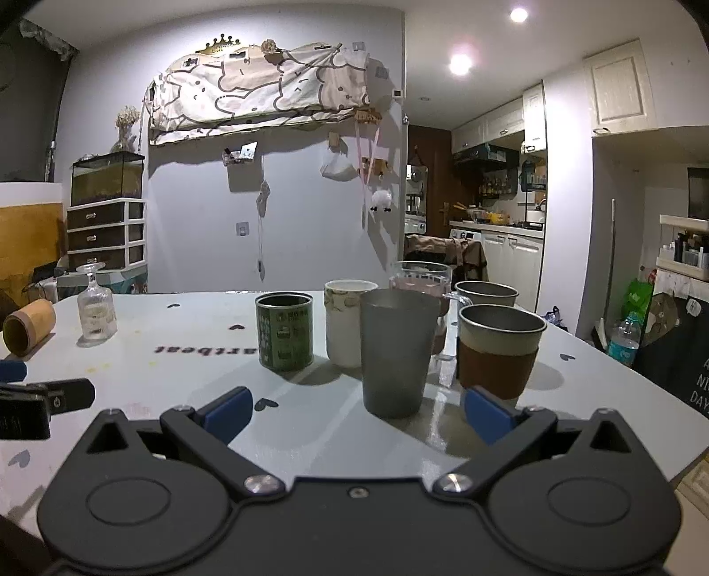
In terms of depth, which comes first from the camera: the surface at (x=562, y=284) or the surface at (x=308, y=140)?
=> surface at (x=308, y=140)
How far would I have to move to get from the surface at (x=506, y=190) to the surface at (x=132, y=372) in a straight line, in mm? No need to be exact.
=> 3264
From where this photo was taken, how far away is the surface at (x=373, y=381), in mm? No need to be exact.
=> 300
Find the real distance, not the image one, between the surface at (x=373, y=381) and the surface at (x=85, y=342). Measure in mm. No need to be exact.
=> 484
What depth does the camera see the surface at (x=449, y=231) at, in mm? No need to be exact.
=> 3326
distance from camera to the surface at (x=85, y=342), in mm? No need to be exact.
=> 407
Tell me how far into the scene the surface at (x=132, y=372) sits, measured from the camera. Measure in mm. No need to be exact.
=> 344
